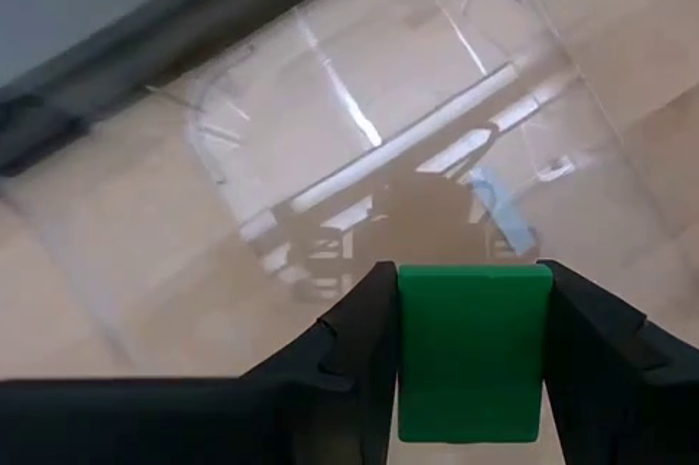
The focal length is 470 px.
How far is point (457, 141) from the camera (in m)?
0.184
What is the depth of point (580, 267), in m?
0.185
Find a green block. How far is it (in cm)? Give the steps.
Position in the image: (474, 307)
Opposite edges: (402, 354), (541, 354)
Size in pixels = 541 − 402 = 139 px
Real size ≈ 2.7 cm
Depth = focal length × real size ÷ size in pixels = 470 × 2.7 ÷ 139 = 9.1 cm
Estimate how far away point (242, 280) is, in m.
0.183
